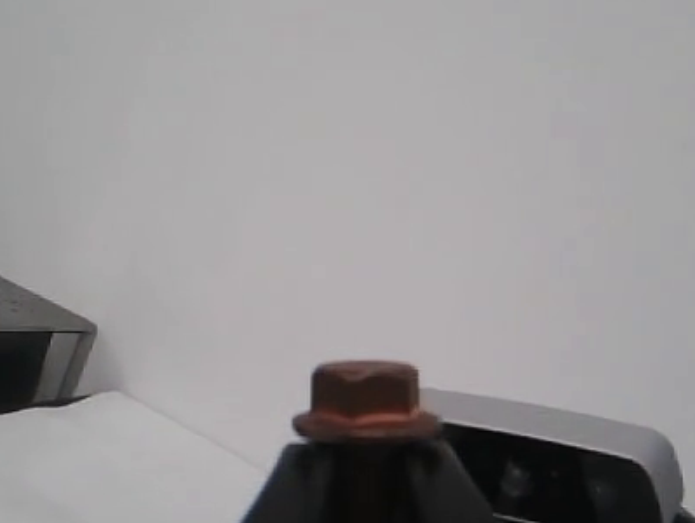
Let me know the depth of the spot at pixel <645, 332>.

708 millimeters.

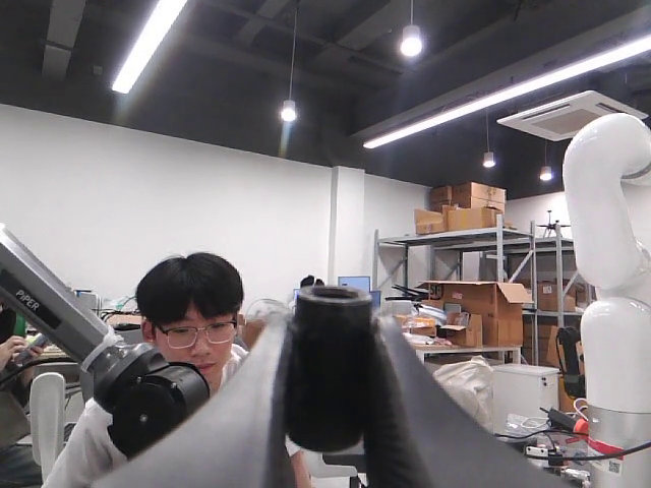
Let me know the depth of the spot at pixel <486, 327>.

3448 millimeters.

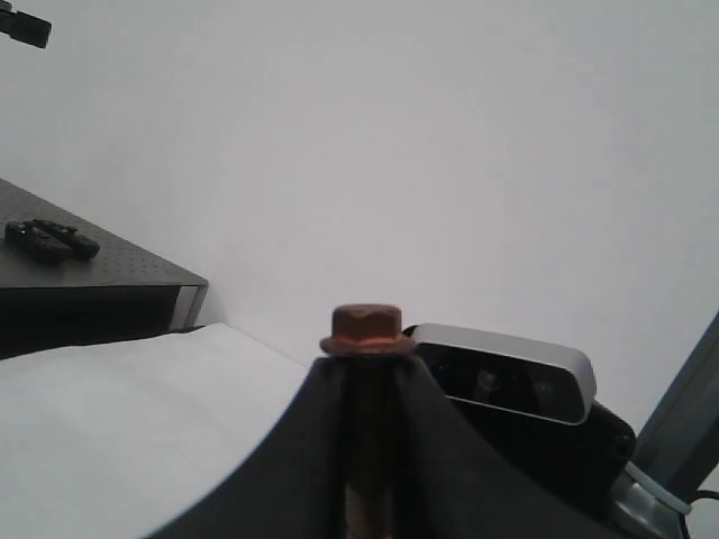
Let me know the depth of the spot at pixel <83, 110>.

1006 millimeters.

